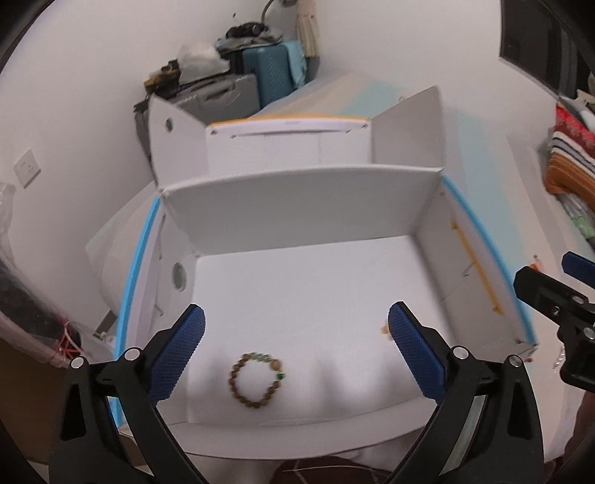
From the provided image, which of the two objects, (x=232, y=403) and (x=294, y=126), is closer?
(x=232, y=403)

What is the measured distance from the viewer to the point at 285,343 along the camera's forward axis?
0.23 meters

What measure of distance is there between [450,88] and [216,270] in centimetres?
126.7

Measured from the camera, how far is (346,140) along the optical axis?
429 mm

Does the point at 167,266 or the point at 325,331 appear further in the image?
the point at 325,331

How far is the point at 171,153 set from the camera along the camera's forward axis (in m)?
0.24

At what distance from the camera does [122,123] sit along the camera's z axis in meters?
0.56

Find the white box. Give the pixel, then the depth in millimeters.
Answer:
[298,201], 252 millimeters

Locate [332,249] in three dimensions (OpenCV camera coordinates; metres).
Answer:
(0.049, 0.007, 0.308)

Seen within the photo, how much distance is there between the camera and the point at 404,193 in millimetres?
255

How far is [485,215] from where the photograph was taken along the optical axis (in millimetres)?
364

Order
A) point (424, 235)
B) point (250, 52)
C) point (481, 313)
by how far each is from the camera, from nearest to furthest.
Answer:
point (481, 313) → point (424, 235) → point (250, 52)

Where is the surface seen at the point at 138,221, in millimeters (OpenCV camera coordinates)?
(-286, -42, 344)

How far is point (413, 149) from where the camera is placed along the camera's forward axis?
11.42 inches

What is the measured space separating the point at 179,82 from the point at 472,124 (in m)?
1.23

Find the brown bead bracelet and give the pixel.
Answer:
(257,380)

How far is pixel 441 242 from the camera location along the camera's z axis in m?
0.25

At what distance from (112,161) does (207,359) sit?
80.7 cm

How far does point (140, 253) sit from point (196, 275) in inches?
4.93
